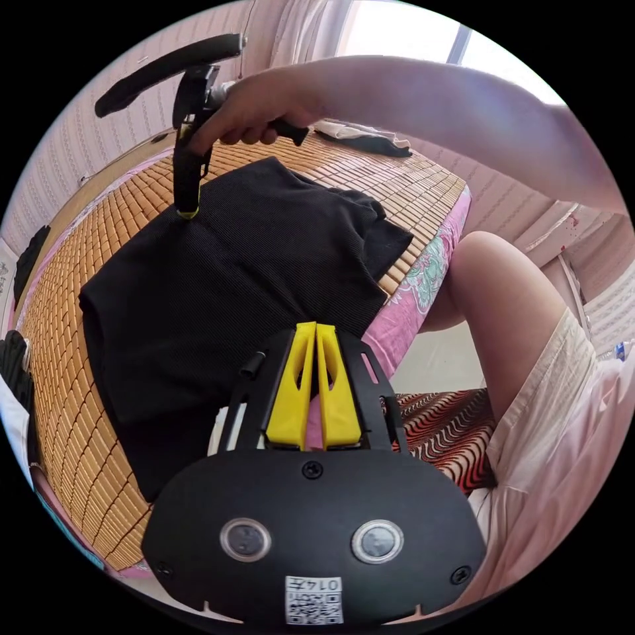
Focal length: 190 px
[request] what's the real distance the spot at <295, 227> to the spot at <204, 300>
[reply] Roughly 14.7 cm.
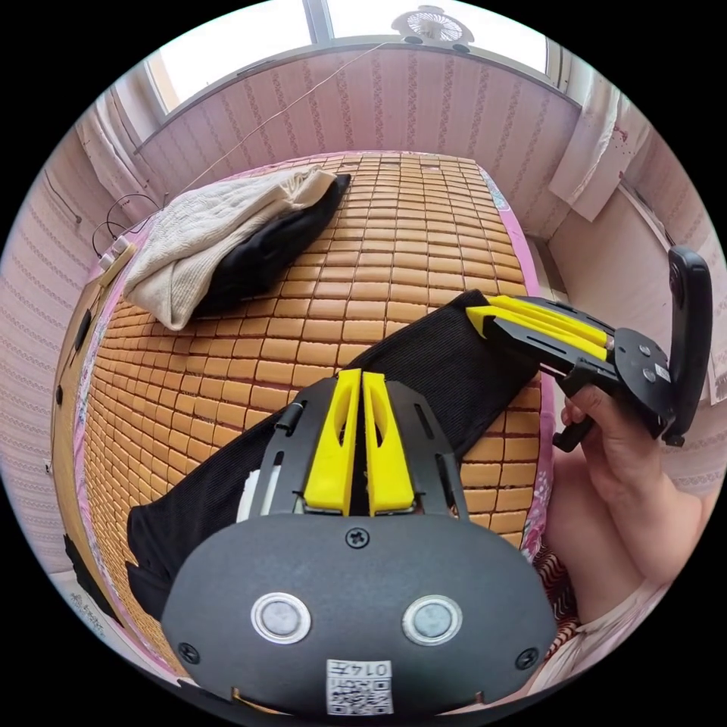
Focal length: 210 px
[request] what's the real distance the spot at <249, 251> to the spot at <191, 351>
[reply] Roughly 15.7 cm.
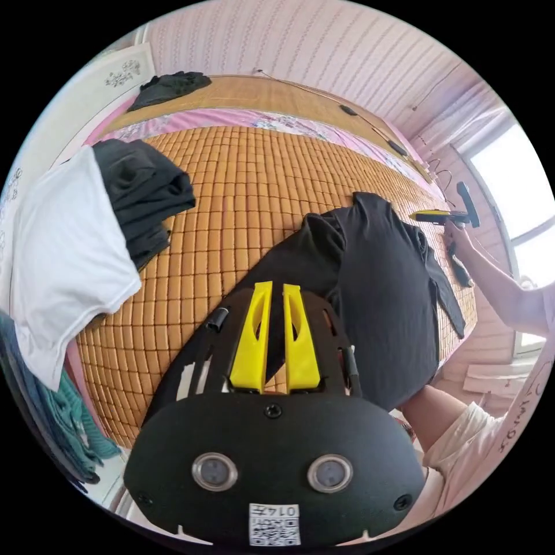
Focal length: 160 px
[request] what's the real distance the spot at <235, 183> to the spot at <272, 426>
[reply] Roughly 39.4 cm.
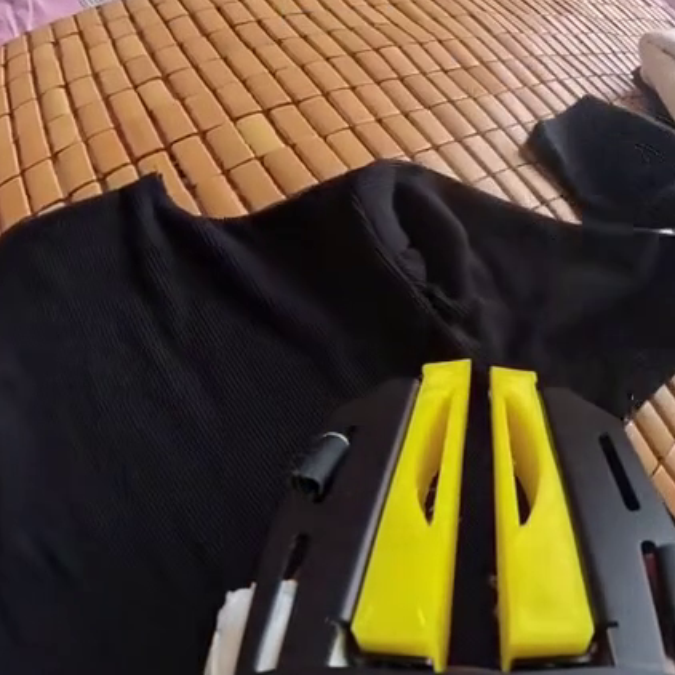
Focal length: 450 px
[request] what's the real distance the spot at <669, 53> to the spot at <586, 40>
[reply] Roughly 12.1 cm.
